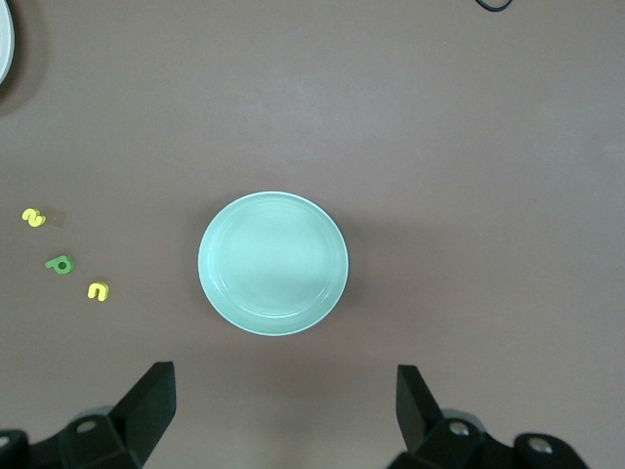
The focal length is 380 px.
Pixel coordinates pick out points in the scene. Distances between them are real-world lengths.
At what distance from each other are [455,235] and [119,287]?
47.7 cm

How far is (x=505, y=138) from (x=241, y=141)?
0.348 m

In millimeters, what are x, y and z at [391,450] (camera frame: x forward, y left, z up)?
(588, -119, -337)

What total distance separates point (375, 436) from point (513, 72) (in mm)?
554

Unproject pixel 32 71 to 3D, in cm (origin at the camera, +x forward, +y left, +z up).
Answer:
(47.5, 35.8, 20.8)

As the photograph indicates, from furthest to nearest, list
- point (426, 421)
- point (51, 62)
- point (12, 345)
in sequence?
point (12, 345), point (51, 62), point (426, 421)

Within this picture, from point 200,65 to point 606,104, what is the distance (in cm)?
52.9

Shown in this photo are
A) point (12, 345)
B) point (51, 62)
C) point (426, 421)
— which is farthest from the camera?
point (12, 345)

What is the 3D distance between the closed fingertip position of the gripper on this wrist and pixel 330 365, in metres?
0.417

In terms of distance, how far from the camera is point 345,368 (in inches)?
22.01

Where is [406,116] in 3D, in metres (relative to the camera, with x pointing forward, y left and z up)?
(0.491, -0.119, 0.155)

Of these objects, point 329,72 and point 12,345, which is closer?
point 329,72

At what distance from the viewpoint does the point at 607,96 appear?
488 millimetres

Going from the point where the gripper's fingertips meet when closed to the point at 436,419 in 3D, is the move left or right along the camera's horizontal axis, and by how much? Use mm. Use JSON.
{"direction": "right", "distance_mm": 47}

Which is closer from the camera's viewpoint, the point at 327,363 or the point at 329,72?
the point at 329,72

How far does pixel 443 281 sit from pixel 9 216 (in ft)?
1.991

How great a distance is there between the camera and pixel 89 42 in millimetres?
469

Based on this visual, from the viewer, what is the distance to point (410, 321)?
54.6 centimetres

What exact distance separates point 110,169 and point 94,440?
475mm

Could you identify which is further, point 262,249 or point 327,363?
point 327,363

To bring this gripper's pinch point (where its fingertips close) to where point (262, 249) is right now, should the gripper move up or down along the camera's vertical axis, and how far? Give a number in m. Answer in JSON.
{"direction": "up", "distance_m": 0.041}

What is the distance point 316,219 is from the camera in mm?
509

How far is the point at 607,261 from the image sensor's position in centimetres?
53.2

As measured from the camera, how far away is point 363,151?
0.499 metres

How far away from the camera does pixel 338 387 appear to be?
56.5 cm

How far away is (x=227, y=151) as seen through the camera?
1.631 ft

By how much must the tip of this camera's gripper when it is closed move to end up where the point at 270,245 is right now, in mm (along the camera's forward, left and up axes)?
(355, 49, 46)
